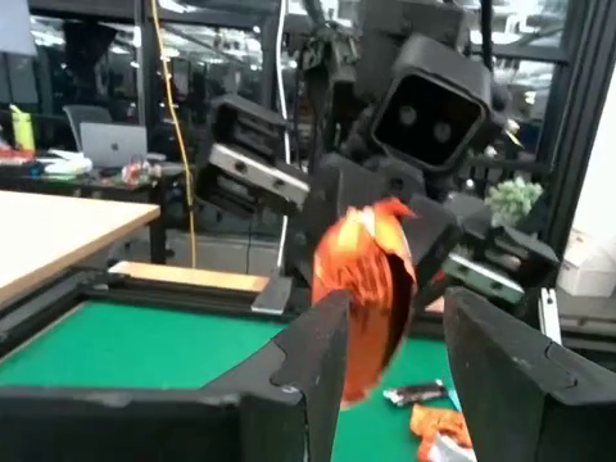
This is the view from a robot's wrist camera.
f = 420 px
Could you work out the distance between the spot at pixel (x=63, y=326) and the spot at pixel (x=230, y=105)?
[1] 57.6 cm [2] 122.1 cm
Answer:
1
The spot at pixel (x=176, y=22) is how far from the camera?
[1] 107.5 cm [2] 189.5 cm [3] 334.2 cm
Answer:
3
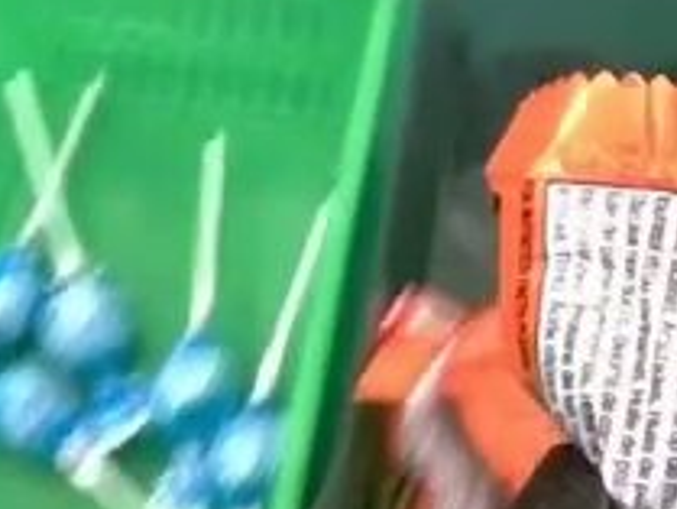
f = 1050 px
Could you work out the distance between the spot at pixel (x=137, y=432) and the spot at pixel (x=241, y=332)?
[1] 1.4 cm [2] 0.9 cm [3] 2.2 cm [4] 3.5 cm
Answer:
4
The spot at pixel (x=105, y=186) is how far from the camera?
[1] 41.7 cm [2] 59.6 cm [3] 29.2 cm
Answer:
3
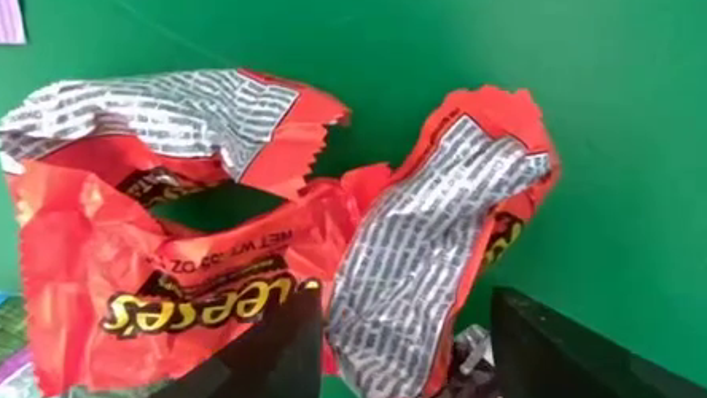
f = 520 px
Could you work out the distance between the spot at pixel (x=556, y=59) and the spot at pixel (x=37, y=231)?
[1] 7.5 cm [2] 11.4 cm
Answer:
2
The spot at pixel (x=556, y=59) is how far from the camera?
[1] 17.7 cm [2] 28.3 cm [3] 11.1 cm
Answer:
3
